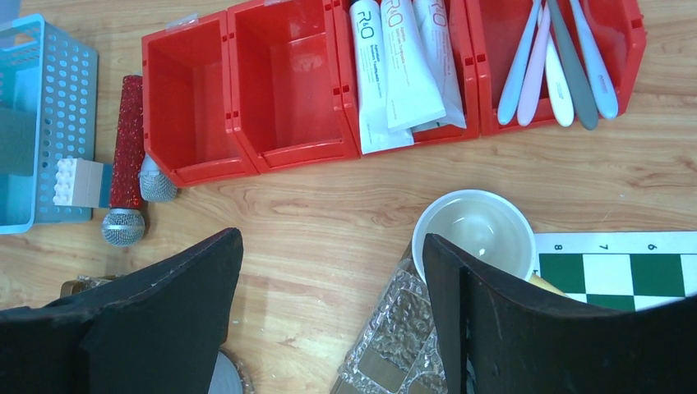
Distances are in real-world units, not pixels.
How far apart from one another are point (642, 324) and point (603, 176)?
35.8 cm

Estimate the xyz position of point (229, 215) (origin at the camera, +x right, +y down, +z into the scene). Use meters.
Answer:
(-0.148, 0.026, 0.451)

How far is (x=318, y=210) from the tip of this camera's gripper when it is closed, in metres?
0.267

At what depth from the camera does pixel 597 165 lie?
0.333 meters

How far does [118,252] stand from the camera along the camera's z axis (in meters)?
0.503

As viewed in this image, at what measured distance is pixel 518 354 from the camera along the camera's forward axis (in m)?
0.066

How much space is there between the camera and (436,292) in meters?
0.123

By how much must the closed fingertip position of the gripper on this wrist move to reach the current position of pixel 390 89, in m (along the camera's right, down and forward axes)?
(0.045, -0.111, 0.159)

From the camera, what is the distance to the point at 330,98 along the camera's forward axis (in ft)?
1.376

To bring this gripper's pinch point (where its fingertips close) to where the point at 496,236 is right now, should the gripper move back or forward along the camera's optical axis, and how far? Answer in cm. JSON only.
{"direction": "forward", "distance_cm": 12.1}

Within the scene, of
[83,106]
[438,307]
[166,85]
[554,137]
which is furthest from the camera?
[83,106]

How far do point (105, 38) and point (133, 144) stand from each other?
0.220m

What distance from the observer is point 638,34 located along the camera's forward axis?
0.266 m

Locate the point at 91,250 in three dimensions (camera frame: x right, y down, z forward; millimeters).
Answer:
(-377, 83, 519)

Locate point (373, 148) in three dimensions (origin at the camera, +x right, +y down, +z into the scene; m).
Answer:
(0.027, -0.044, 0.332)

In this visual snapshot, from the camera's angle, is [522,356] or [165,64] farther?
[165,64]

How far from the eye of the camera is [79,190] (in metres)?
0.469

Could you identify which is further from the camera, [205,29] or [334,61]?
[205,29]

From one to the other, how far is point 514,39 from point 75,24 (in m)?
0.666

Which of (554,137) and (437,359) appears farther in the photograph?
(554,137)

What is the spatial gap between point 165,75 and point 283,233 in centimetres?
24.5

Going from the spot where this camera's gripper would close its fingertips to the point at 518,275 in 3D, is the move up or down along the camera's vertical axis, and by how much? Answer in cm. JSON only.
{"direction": "down", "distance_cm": 3.6}

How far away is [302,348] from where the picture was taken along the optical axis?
0.406 metres

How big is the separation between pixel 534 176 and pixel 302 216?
253 millimetres

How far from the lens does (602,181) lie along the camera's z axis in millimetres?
330

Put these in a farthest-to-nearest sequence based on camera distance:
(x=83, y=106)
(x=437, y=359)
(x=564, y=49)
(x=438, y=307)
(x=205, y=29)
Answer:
(x=83, y=106) > (x=205, y=29) > (x=564, y=49) > (x=437, y=359) > (x=438, y=307)

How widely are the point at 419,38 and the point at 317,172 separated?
0.184m
